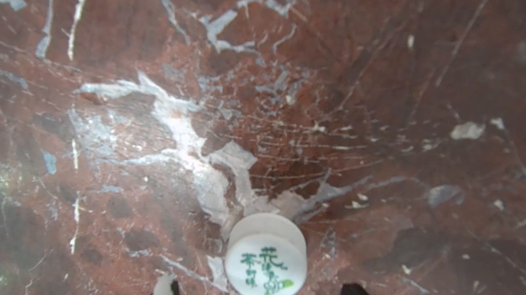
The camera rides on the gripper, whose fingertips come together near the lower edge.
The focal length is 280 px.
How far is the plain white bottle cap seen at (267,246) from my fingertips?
approx. 16 mm
